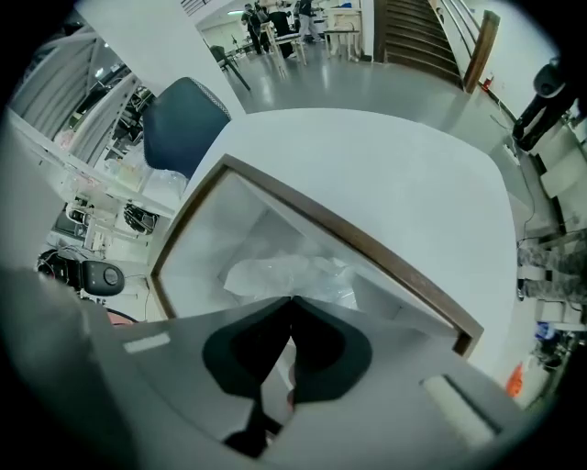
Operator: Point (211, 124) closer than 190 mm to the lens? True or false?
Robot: False
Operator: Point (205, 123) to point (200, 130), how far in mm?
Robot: 38 mm
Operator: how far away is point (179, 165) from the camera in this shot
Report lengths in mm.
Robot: 497 mm
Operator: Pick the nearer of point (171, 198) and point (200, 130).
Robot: Point (200, 130)
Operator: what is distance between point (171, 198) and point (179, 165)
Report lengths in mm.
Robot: 234 mm
